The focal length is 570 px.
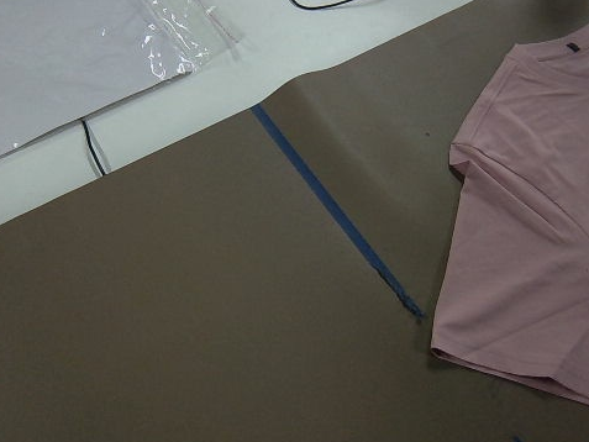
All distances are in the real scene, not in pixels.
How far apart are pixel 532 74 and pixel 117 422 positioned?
493 mm

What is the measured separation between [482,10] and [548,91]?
0.405ft

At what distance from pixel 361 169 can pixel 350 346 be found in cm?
16.2

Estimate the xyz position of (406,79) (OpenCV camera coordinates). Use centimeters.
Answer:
(11.2, -14.0, 56.8)

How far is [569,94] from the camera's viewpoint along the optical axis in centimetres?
56.1

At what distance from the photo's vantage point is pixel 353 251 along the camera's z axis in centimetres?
47.6

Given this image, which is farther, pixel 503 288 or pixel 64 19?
pixel 64 19

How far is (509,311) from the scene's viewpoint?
0.451 meters

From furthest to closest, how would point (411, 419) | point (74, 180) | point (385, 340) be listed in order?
point (74, 180), point (385, 340), point (411, 419)

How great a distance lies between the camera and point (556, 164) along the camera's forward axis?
0.519 metres

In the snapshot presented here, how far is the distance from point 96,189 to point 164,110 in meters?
0.204

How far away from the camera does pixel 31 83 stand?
2.249 feet

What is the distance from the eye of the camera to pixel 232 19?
2.471 feet

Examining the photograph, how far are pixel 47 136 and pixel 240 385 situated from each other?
39.7cm

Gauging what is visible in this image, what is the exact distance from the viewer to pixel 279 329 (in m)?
0.443

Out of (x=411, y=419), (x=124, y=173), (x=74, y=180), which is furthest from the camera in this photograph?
(x=74, y=180)

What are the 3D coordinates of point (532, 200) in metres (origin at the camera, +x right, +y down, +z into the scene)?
(0.209, -0.018, 0.500)

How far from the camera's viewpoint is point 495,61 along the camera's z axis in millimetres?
582

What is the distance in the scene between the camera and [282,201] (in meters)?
0.498

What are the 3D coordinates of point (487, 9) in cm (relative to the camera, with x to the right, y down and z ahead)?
(20.8, -22.9, 61.7)

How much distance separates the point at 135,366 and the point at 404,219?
9.72 inches

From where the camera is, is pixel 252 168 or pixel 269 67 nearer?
pixel 252 168

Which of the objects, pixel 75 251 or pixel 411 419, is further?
pixel 75 251
